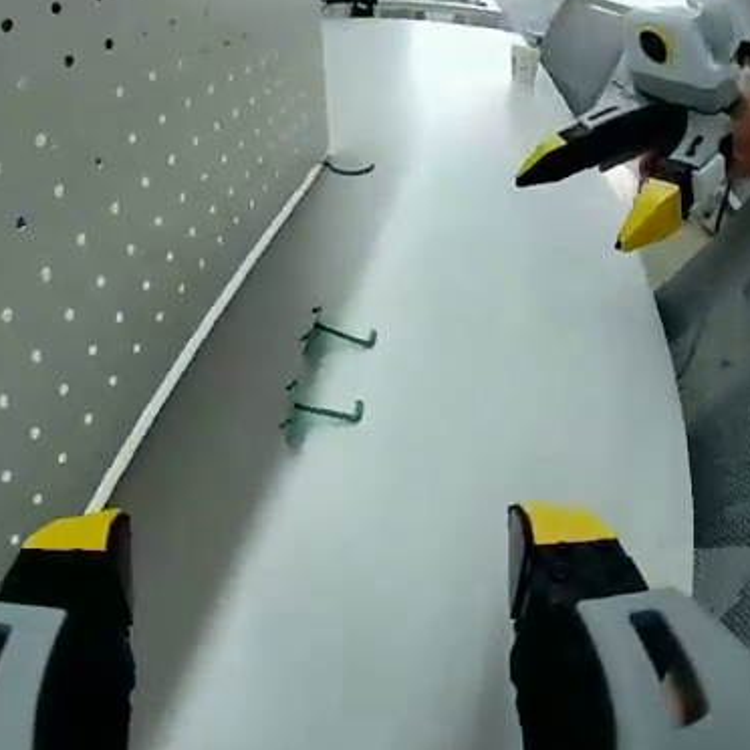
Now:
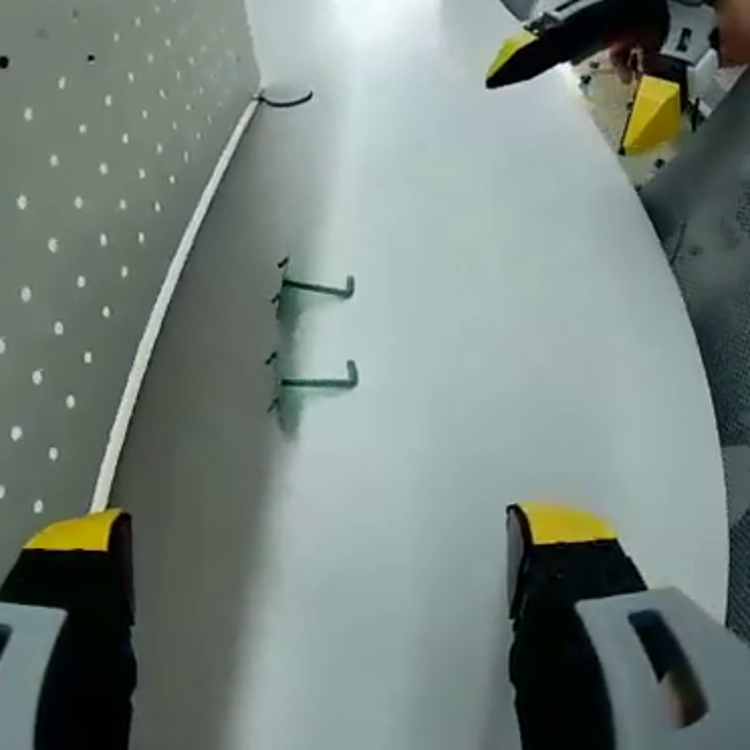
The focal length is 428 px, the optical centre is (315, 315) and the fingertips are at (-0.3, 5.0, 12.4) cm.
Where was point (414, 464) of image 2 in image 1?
[401, 494]
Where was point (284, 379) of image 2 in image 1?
[298, 404]
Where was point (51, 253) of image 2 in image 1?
[97, 287]
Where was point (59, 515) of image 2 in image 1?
[57, 512]
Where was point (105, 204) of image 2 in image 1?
[153, 253]
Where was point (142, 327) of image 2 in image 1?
[168, 365]
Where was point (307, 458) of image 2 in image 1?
[308, 473]
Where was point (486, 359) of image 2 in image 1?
[483, 416]
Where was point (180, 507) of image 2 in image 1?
[180, 501]
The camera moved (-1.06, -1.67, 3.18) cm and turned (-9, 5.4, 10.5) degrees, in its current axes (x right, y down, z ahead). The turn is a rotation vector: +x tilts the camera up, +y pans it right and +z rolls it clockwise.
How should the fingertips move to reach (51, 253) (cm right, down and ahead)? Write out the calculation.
Match in image 1: (97, 287)
Lens distortion: too large to triangulate
Estimated depth ~ 15.7 cm
Right of the camera ~ -11.4 cm
Down from the camera ~ -2.7 cm
Offset = (right, down, depth) - fingertips = (-11.4, -2.7, 15.7) - (-0.3, 5.0, 12.4) = (-11.1, -7.7, 3.3) cm
Would the fingertips close on that exact spot? no
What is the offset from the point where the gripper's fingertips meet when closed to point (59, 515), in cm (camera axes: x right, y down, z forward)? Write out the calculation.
Match in image 1: (57, 512)
Lens distortion: too large to triangulate
Estimated depth ~ 15.8 cm
Right of the camera ~ -12.0 cm
Down from the camera ~ 9.4 cm
Offset = (right, down, depth) - fingertips = (-12.0, 9.4, 15.8) - (-0.3, 5.0, 12.4) = (-11.7, 4.4, 3.4) cm
Would the fingertips close on that exact spot? no
